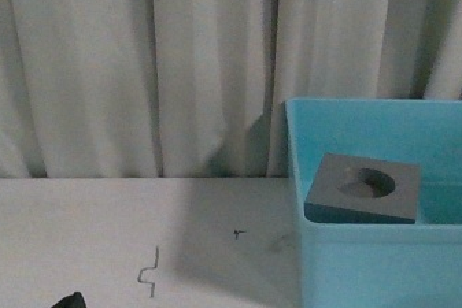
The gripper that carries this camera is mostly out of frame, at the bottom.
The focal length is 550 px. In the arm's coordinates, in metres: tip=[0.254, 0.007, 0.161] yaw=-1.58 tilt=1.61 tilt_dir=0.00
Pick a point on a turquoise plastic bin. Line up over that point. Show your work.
Turquoise plastic bin: at (439, 284)
Where the gripper would land: below the picture
Gap right in the picture ~ 0.147 m
Gap up in the picture ~ 0.261 m
Picture right, in the arm's axes = (cos(yaw), sin(yaw)) = (cos(-1.58), sin(-1.58)) = (-0.009, -1.000)
Picture up, in the arm's axes = (-sin(yaw), cos(yaw)) = (1.000, -0.009)
Move = gap right * picture right + gap up * picture up = 0.147 * (-0.009, -1.000) + 0.261 * (1.000, -0.009) = (0.260, -0.149) m
New position = tip + move = (0.254, 0.007) + (0.260, -0.149) = (0.514, -0.142) m
Distance to move = sqrt(0.260**2 + (-0.149)**2) = 0.300 m
Lined up to begin with (within 0.02 m)? 0.300 >= 0.02, so no
